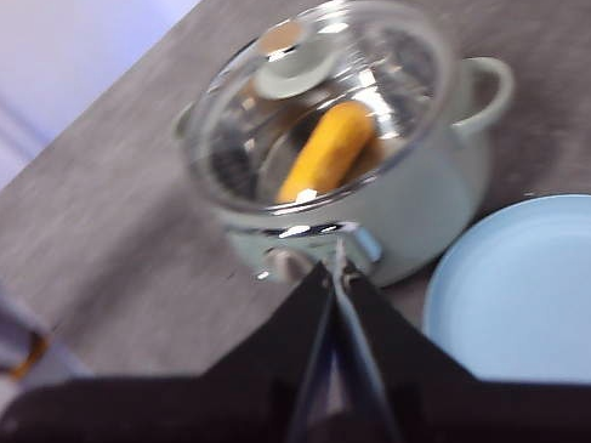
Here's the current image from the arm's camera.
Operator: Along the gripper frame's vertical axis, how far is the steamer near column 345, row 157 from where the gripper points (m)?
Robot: Down by 0.093 metres
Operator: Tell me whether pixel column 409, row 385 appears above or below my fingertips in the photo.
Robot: Below
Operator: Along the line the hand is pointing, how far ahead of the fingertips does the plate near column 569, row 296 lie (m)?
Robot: 0.215 metres
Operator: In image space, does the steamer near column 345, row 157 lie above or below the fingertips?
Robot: Above
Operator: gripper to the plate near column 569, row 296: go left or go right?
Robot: Right
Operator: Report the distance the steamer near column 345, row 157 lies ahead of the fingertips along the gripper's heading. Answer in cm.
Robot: 33.4 centimetres
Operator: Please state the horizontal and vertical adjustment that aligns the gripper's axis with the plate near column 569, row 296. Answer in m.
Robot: Right by 0.167 metres, then down by 0.155 metres
